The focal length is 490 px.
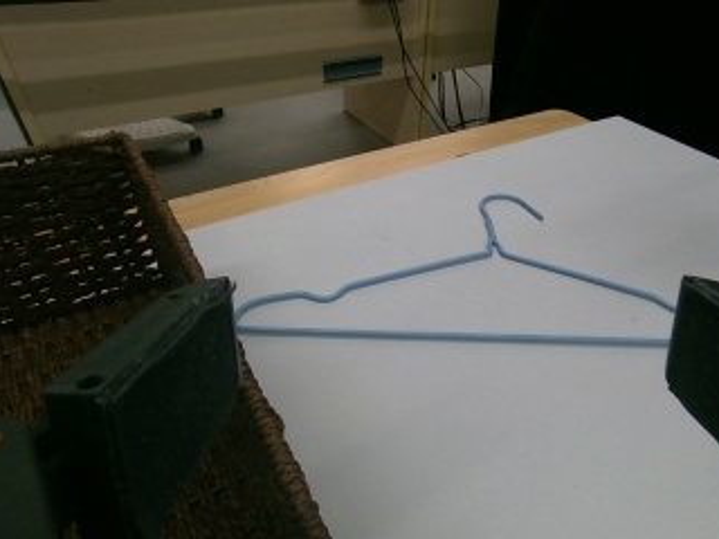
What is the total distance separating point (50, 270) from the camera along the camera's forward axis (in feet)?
1.10

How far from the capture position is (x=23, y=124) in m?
1.21

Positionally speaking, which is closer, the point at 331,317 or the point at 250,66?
the point at 331,317

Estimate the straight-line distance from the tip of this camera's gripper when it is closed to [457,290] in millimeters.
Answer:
269

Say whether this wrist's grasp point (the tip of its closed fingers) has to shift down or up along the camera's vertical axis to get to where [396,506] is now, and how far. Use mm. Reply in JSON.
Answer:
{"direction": "down", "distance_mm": 113}

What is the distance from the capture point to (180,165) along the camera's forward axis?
1.77 m

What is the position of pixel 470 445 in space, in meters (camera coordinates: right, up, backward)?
(0.063, -0.100, -0.271)

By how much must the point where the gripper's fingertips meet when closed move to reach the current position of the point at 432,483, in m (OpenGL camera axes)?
(0.019, -0.106, -0.143)

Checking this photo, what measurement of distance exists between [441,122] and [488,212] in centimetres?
139.1

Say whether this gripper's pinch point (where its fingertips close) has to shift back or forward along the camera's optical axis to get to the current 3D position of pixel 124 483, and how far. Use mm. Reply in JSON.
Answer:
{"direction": "back", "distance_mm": 50}

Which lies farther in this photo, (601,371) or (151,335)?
(601,371)

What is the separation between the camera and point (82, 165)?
31.1cm

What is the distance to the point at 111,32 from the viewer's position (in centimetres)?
119.5

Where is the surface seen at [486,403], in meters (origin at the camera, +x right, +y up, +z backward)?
(0.078, -0.082, -0.293)

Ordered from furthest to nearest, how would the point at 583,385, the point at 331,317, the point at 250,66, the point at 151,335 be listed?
1. the point at 250,66
2. the point at 331,317
3. the point at 583,385
4. the point at 151,335

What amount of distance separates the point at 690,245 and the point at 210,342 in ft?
1.54

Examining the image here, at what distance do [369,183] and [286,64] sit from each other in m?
1.05

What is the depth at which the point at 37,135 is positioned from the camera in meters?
1.24

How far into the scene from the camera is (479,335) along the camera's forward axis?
337 millimetres

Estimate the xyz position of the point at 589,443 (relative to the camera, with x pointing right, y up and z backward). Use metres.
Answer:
(0.133, -0.100, -0.269)

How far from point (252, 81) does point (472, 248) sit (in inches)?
46.21

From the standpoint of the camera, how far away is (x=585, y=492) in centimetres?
24.7

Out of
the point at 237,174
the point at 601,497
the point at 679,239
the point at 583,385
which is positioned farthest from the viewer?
the point at 237,174

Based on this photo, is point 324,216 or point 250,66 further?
point 250,66

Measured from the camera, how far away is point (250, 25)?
1.32 m

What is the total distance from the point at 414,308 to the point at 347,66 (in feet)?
4.28

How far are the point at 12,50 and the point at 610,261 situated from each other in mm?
1311
